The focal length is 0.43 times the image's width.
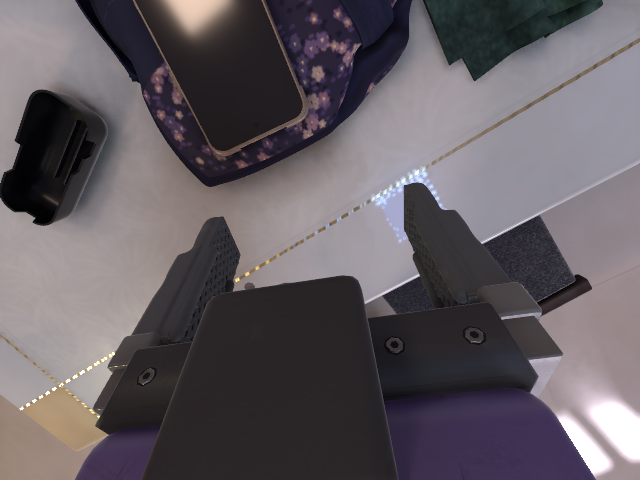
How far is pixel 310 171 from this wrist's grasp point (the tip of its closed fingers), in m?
0.124

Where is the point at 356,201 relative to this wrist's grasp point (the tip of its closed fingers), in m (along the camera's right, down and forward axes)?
(0.038, -0.028, 0.120)

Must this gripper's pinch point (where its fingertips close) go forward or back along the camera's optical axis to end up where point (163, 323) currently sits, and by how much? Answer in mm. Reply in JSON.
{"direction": "back", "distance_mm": 60}

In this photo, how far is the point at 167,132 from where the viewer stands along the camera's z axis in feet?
0.735

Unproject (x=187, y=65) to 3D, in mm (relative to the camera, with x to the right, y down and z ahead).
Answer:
(-91, -120, 198)

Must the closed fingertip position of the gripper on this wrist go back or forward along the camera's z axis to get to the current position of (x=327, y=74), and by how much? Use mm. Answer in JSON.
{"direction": "forward", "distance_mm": 46}

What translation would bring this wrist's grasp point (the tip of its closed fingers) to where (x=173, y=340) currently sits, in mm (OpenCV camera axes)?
(-46, 43, -62)

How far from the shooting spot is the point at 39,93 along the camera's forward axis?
0.226 meters

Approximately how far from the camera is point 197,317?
112mm

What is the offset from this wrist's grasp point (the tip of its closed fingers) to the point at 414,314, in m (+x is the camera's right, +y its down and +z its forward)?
(0.026, 0.028, -0.086)

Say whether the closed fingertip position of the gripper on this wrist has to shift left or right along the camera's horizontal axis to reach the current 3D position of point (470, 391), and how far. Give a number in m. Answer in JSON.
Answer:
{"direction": "right", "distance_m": 0.032}

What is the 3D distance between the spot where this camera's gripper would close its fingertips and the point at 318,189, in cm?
12.3

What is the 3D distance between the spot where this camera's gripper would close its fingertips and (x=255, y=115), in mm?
104

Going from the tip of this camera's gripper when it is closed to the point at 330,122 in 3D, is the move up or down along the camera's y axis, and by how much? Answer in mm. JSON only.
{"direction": "up", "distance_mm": 83}

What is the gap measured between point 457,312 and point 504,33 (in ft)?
0.853

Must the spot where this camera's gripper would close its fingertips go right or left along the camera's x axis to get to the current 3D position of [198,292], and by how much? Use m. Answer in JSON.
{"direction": "left", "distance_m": 0.045}

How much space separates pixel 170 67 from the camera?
0.198 m

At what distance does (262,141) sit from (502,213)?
0.767 feet

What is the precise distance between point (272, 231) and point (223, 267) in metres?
0.149

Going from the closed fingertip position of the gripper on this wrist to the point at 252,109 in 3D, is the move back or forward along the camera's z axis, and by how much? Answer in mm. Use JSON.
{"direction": "forward", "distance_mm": 48}
